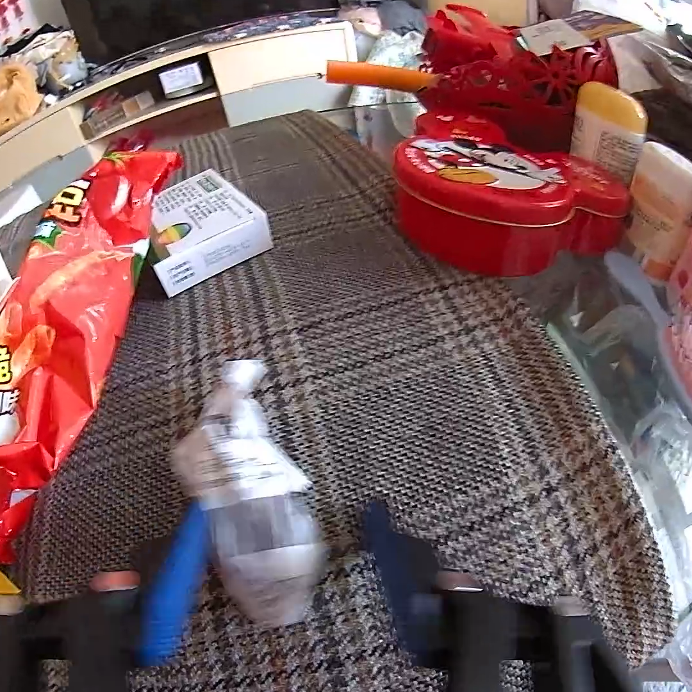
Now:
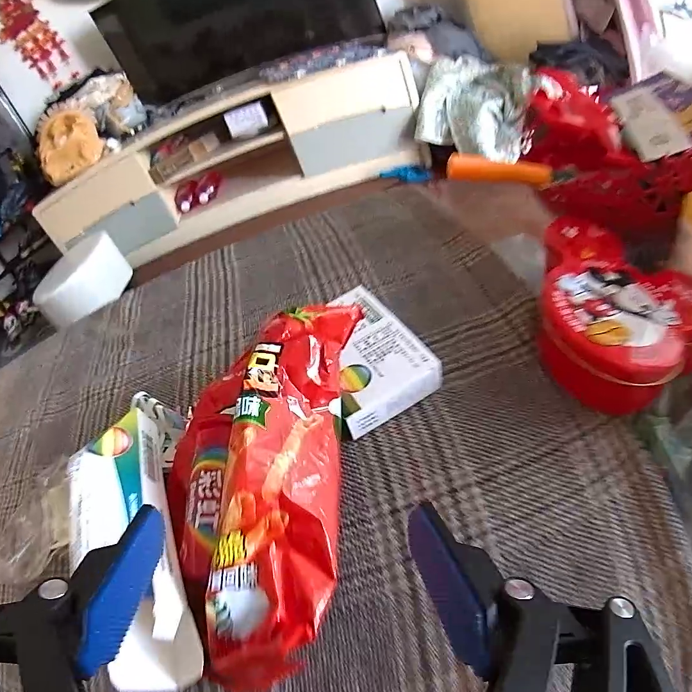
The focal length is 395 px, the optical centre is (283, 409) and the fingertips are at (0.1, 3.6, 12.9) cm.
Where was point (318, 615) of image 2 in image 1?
[64, 445]
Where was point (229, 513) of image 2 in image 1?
out of view
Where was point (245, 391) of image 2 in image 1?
[45, 218]
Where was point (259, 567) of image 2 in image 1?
[21, 391]
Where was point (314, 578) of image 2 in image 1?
[71, 406]
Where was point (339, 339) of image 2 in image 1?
[150, 180]
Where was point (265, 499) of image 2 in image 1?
[32, 310]
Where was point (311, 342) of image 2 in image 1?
[120, 181]
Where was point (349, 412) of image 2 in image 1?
[157, 259]
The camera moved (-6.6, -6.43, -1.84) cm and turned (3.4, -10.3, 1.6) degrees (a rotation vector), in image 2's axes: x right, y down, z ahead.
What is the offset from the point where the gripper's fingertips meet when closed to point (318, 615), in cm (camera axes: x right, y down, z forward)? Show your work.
Same point in image 1: (64, 445)
Lens distortion: too large to triangulate
Depth ≈ 14.8 cm
Right of the camera ≈ 1.5 cm
Down from the camera ≈ 8.6 cm
Offset = (right, down, depth) - fingertips = (1.5, 8.6, 14.8) - (0.1, 3.6, 12.9) = (1.4, 5.0, 1.9) cm
Would the fingertips close on that exact spot? no
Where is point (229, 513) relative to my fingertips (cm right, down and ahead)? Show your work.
Same point in image 1: out of view, so can't triangulate
Depth ≈ 15.8 cm
Right of the camera = (x - centre x) * depth / focal length = (229 - 283) * 15.8 / 395 = -2.2 cm
Down from the camera = (y - centre y) * depth / focal length = (513 - 409) * 15.8 / 395 = 4.2 cm
Offset = (right, down, depth) - fingertips = (-2.2, 4.2, 15.8) - (0.1, 3.6, 12.9) = (-2.3, 0.6, 2.9) cm
Would the fingertips close on that exact spot? no
